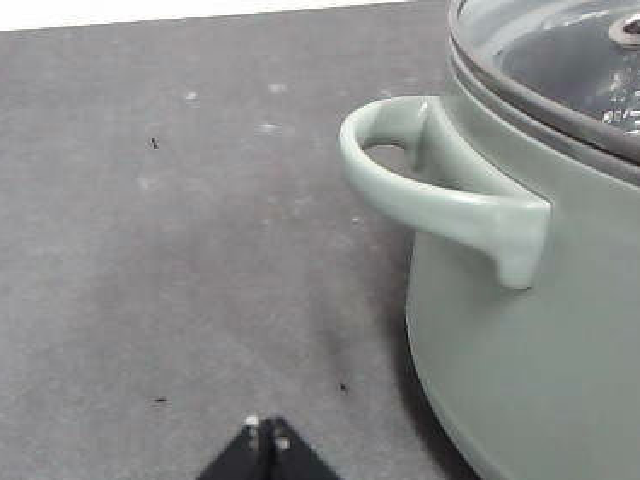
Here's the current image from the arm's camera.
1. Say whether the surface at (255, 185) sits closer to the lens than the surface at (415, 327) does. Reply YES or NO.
NO
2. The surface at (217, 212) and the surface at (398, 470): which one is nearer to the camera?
surface at (398, 470)
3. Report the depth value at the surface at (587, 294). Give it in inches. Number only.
7.4
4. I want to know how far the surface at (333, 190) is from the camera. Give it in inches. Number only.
17.6
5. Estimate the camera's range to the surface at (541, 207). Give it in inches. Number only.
7.4
